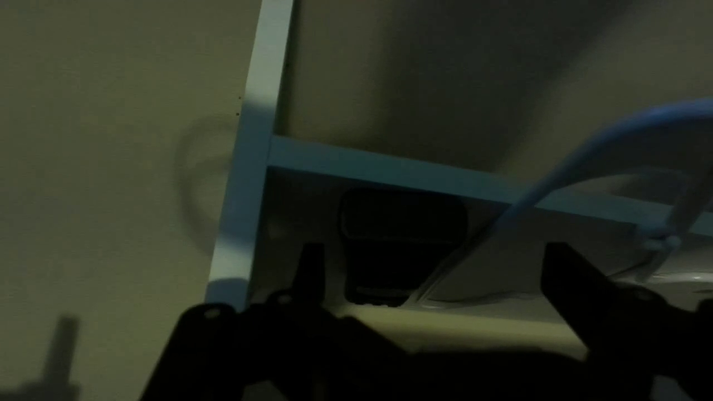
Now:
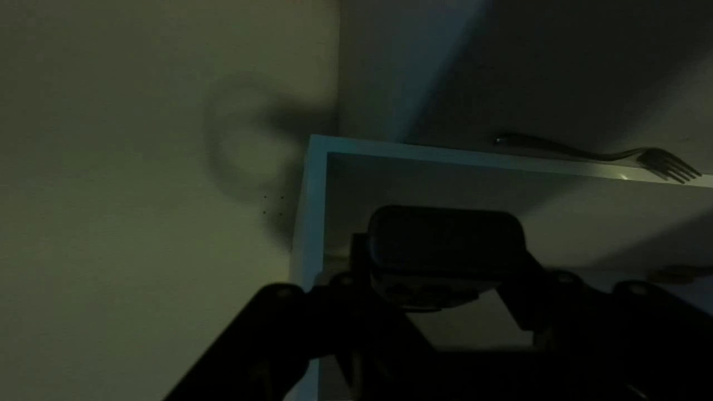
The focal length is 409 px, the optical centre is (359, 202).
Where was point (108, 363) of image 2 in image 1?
[31, 255]
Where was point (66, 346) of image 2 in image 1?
out of view
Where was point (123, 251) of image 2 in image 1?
[65, 131]
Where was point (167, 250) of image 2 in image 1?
[120, 138]
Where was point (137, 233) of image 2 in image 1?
[85, 113]
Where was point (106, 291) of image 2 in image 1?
[39, 174]
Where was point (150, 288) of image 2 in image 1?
[94, 177]
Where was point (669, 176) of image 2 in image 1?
out of view
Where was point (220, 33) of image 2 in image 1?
out of view
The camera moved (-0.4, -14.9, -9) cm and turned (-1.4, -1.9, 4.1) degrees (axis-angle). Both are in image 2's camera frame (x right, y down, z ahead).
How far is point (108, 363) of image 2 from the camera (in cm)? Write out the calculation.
In image 1: (31, 255)
Lens distortion: small
Without the rotation = (31, 255) rotated by (1.4, 1.9, -4.1) degrees = (58, 266)
Parallax in y = 266 − 363 = -97 px
Pixels from centre = 266 − 202 = 64 px
Depth = (focal length × move down − pixels from centre × move ahead) / parallax = (409 × (-14.9) − 64 × (-9)) / (-97) = (-6094.1 − (-576)) / (-97) = -5518.1 / (-97) = 56.9 cm
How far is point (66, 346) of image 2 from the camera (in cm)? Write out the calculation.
In image 1: out of view, so can't triangulate
Estimated depth ≈ 56.6 cm
